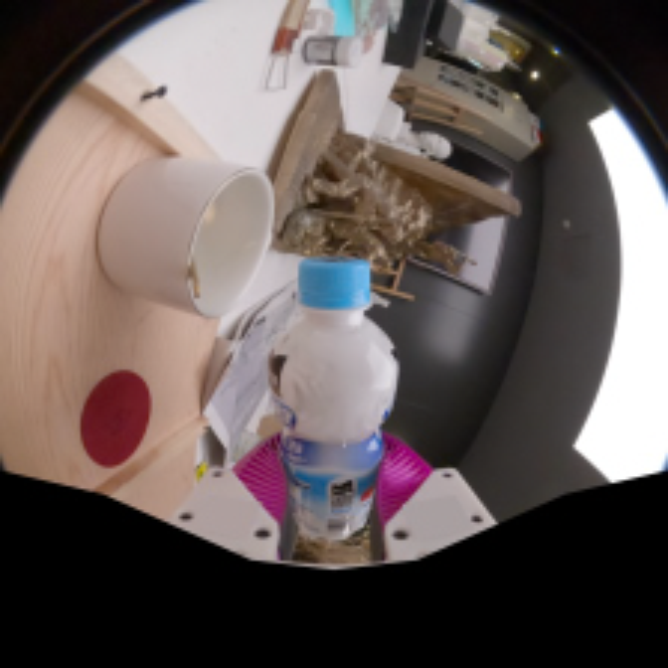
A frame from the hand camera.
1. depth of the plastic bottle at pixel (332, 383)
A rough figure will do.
9 cm
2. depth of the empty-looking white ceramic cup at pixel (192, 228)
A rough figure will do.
8 cm
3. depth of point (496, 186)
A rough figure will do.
206 cm
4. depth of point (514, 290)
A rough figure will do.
226 cm
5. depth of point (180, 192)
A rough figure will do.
8 cm
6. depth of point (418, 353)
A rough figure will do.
243 cm
